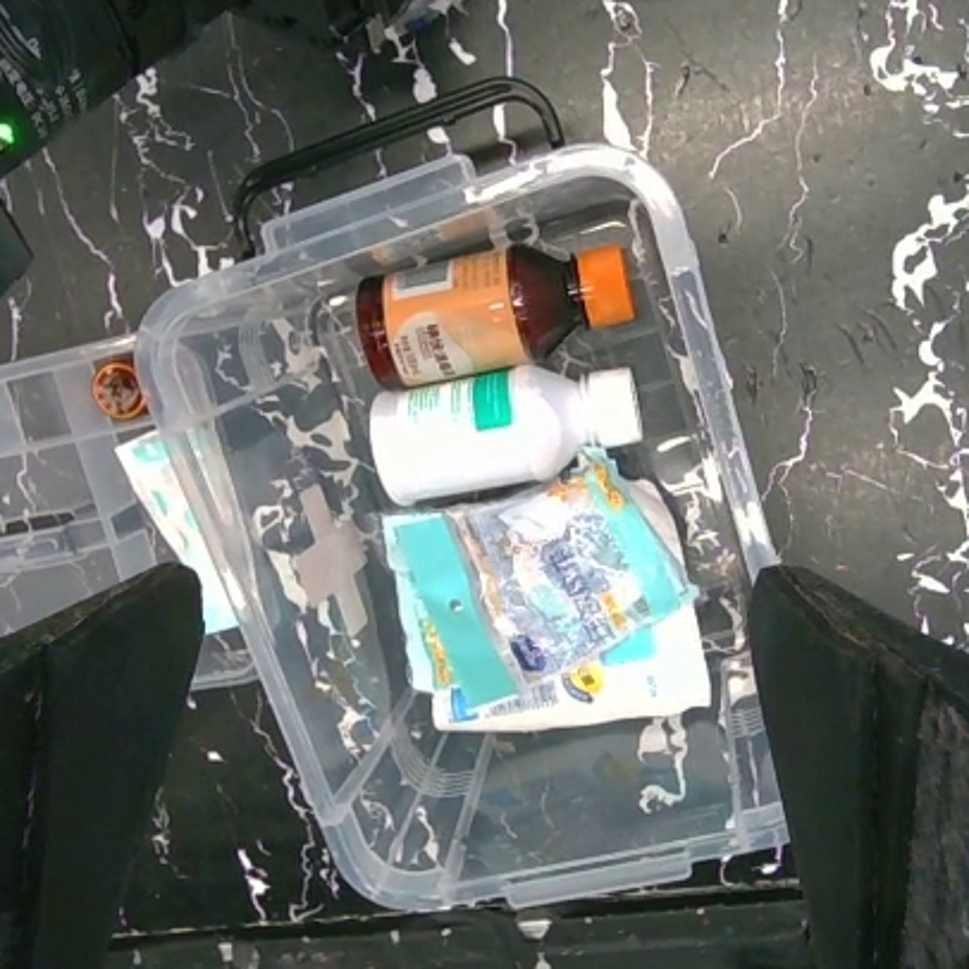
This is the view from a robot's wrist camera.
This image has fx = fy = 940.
(1) what's the side-to-side gap from the fingers to the white bottle at (509,426)
(in inches) Number only. Positive means left.
Solution: -0.2
(2) Is the gap between the fingertips and the brown bottle at (488,311) smaller than 3 inches?
Solution: nope
(3) What's the distance from my viewpoint to the dark handle at (492,91) (inches)? Number only.
Solution: 14.2
(4) Is the robot's tool lined up with the dark handle at (492,91), allowing 1 inch of error?
Solution: nope
(5) From the fingertips, how far forward (along the gripper axis) is the white bottle at (509,426) (inches)? Number only.
Solution: 6.0
